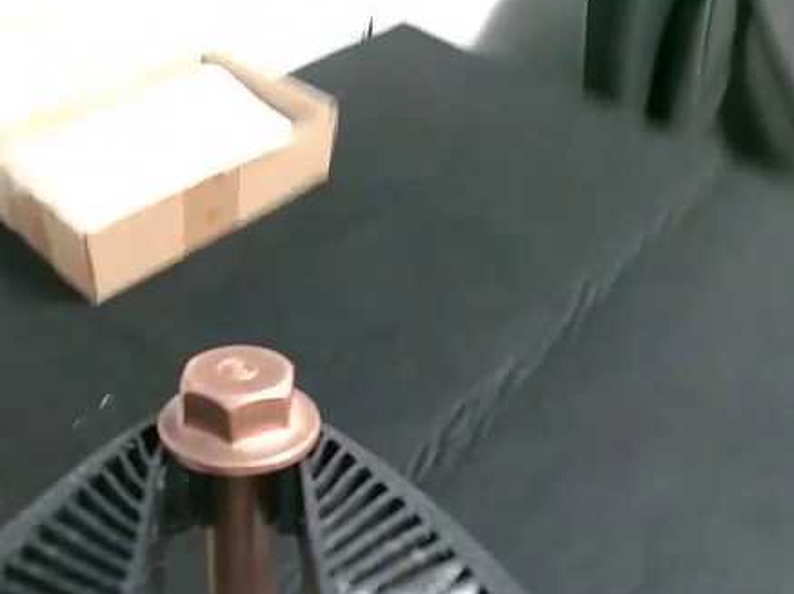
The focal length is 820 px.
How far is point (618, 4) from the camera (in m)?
0.810
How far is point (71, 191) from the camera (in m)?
0.441
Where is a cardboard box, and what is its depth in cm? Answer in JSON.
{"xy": [108, 260], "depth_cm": 42.2}
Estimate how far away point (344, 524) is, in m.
0.098
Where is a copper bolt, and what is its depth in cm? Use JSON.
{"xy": [237, 424], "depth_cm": 10.8}
